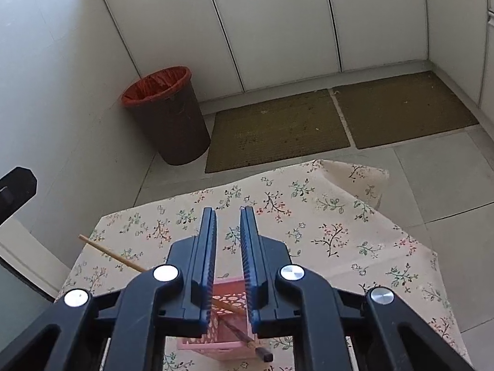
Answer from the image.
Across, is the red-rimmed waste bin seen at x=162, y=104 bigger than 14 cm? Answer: yes
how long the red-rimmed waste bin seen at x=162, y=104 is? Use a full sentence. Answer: The longest visible dimension of the red-rimmed waste bin seen at x=162, y=104 is 36.6 cm.
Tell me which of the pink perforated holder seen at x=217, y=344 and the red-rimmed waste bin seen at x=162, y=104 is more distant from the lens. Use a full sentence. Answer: Out of the pink perforated holder seen at x=217, y=344 and the red-rimmed waste bin seen at x=162, y=104, the one further from the camera is the red-rimmed waste bin.
